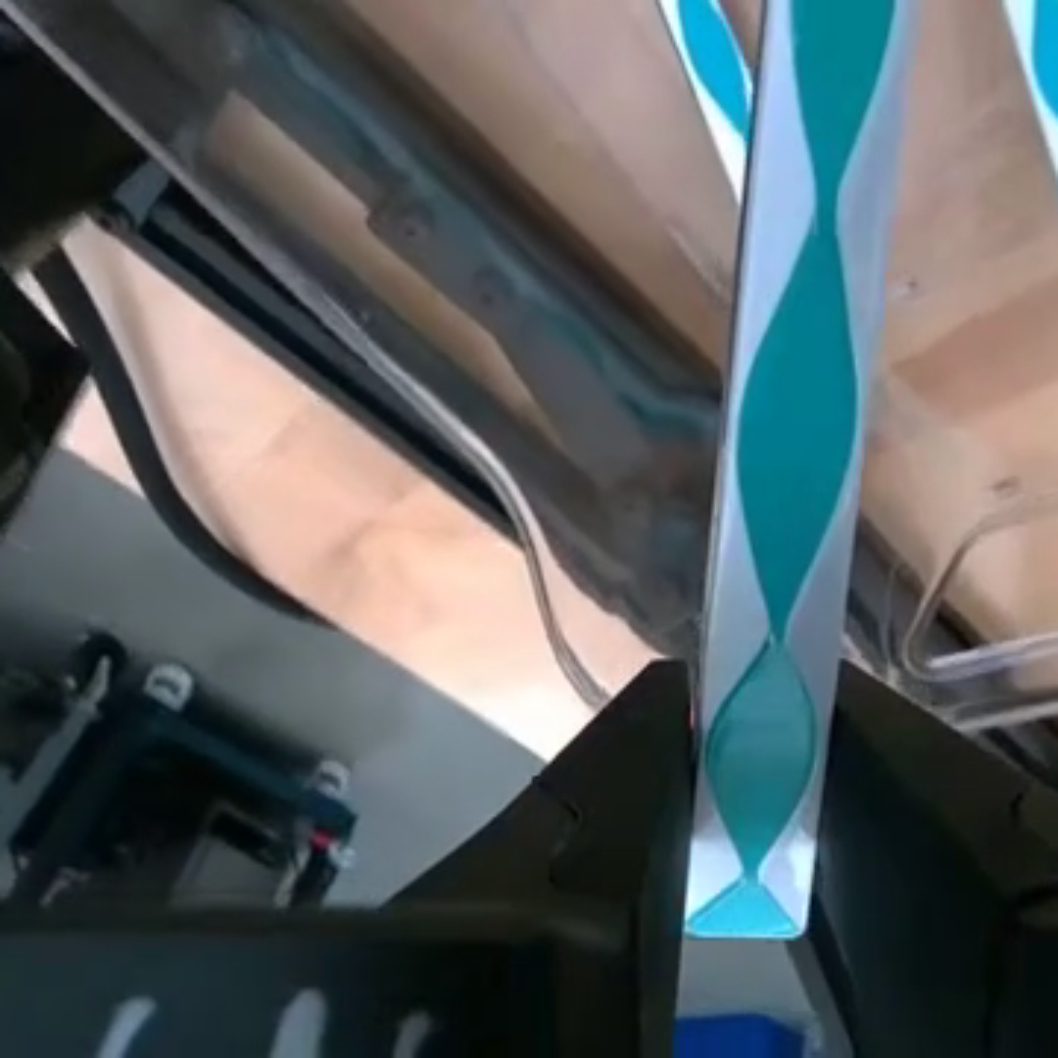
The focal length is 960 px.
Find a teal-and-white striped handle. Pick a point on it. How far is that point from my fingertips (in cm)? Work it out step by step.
Where the fingertips would meet: pixel (745, 704), depth ≈ 11.0 cm
Teal-and-white striped handle: pixel (750, 880), depth ≈ 8.4 cm
Ahead = object depth − fingertip depth = 8.4 − 11.0 = -2.6 cm
Right of the fingertips ≈ -0.2 cm
Down from the fingertips ≈ 1.1 cm
Straight-line distance = √(ahead² + right² + down²) = √((-2.6)² + (-0.2)² + 1.1²) = 2.8 cm
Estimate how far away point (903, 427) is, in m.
0.24
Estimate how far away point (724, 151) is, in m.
0.20
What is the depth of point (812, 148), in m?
0.07
